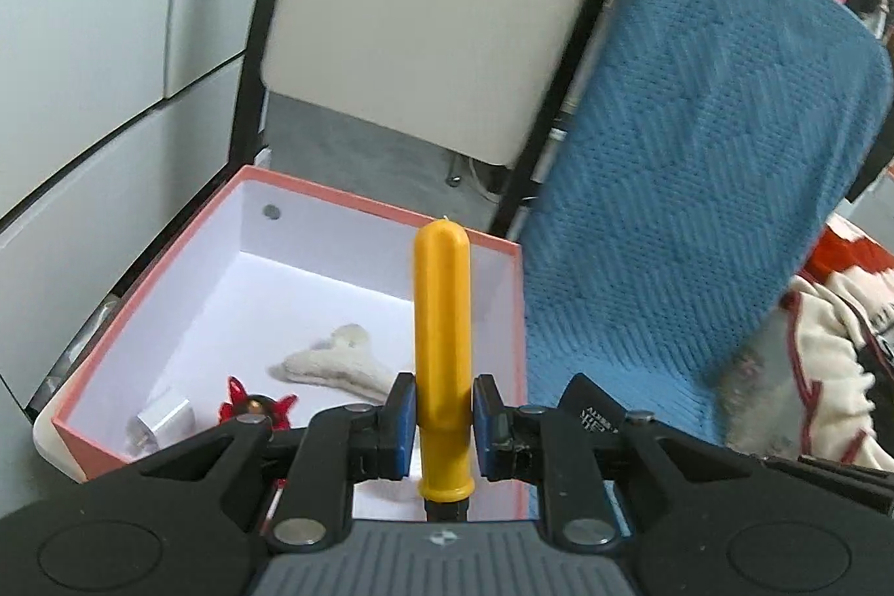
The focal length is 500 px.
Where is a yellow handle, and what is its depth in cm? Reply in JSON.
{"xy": [441, 246], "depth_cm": 12.5}
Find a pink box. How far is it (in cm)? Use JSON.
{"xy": [284, 260], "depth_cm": 54.0}
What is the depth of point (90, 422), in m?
0.26
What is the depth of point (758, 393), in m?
0.55
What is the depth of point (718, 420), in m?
0.58
